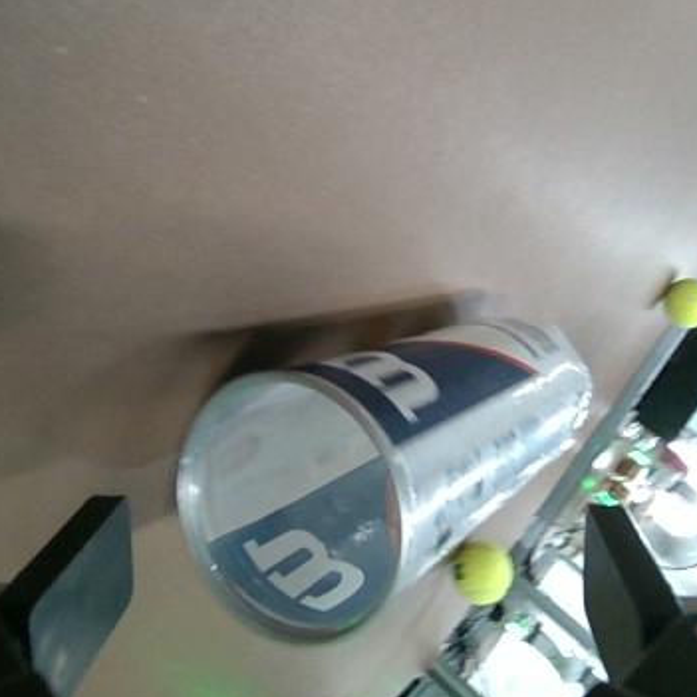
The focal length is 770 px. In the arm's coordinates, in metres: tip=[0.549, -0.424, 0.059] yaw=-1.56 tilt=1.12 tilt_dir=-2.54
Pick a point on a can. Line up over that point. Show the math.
Can: at (332, 475)
Spot straight below the gripper: (155, 362)
Gap right in the picture ≈ 0.017 m
Gap up in the picture ≈ -0.044 m
Picture right, in the arm's axes = (cos(yaw), sin(yaw)) = (cos(-1.56), sin(-1.56)) = (0.011, -1.000)
Picture up, in the arm's axes = (-sin(yaw), cos(yaw)) = (1.000, 0.011)
Move = gap right × picture right + gap up × picture up = 0.017 × (0.011, -1.000) + (-0.044) × (1.000, 0.011) = (-0.044, -0.017) m
Target = tip + move = (0.549, -0.424) + (-0.044, -0.017) = (0.505, -0.441) m
Length of the move = √((-0.044)² + (-0.017)²) = 0.047 m
Lined up to begin with (within 0.02 m)? 0.047 ≥ 0.02, so no
